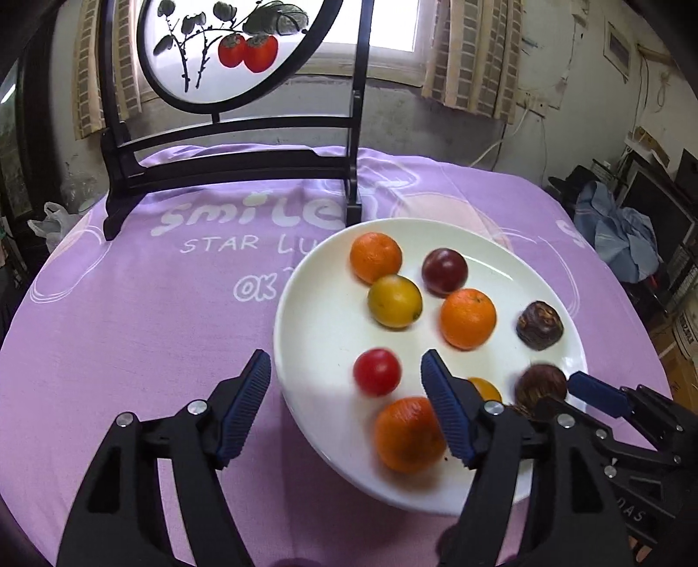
Can you estimate how far the blurred orange at x=408, y=434 is from the red tomato at x=376, y=372? Answer: 4.1 cm
how far away is the yellow fruit at x=395, y=301 from the camera in this shot Answer: 17.9 cm
Estimate the real-world distance between the white plate at x=323, y=323 and the round persimmon painting at x=225, y=73. Answer: 28.9 cm
